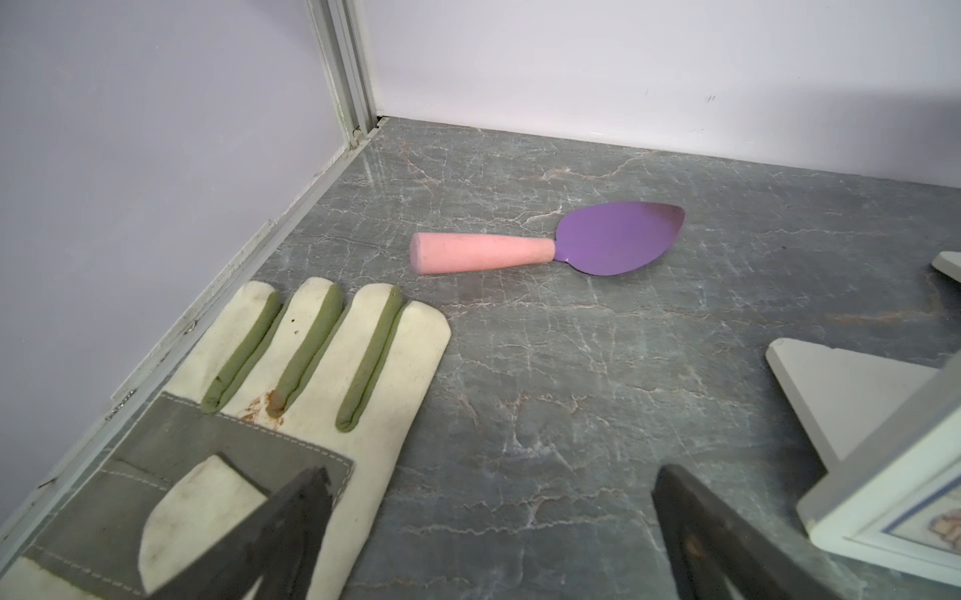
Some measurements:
<question>Along the gripper's pointing direction, would the garden glove at pixel (312, 384) lie beyond a 17cm advance? (yes/no)</question>
<answer>no</answer>
<question>Distance from the jaw tips to the purple trowel at pixel (546, 249) along the approach axis (cm)? No need to be exact.</question>
<answer>about 17cm</answer>
<question>Verify: TCP axis passes within 2cm of the purple trowel at pixel (546, 249). (yes/no)</question>
<answer>no</answer>
<question>In this wrist-cam shot, is the garden glove at pixel (312, 384) right of the fingers? (yes/no)</question>
<answer>no</answer>
